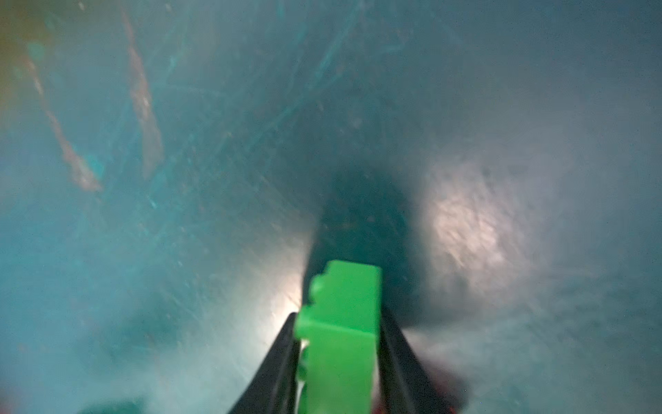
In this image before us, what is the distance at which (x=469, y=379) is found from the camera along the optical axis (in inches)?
3.74

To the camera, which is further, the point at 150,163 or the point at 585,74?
the point at 150,163

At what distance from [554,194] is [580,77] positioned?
0.105 ft

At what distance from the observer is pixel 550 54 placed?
65 millimetres

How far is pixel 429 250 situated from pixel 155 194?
0.373 feet

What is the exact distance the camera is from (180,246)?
0.340 ft

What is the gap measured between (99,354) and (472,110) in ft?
0.707

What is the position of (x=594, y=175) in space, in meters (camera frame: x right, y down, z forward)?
(0.080, -0.005, 0.071)

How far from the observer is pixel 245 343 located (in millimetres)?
111

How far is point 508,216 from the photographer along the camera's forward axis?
0.078 meters

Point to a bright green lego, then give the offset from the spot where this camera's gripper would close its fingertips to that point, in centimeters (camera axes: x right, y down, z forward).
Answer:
(340, 343), offset (0.4, -1.0, -2.7)

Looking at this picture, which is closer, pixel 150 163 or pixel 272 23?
pixel 272 23

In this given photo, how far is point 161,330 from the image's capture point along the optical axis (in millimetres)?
119

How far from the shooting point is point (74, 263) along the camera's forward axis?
0.385 feet

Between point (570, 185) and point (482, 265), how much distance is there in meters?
0.035

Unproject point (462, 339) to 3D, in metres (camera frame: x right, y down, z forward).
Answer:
(0.052, 0.054, 0.091)

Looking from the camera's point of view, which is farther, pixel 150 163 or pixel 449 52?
pixel 150 163

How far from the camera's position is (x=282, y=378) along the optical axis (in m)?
0.064
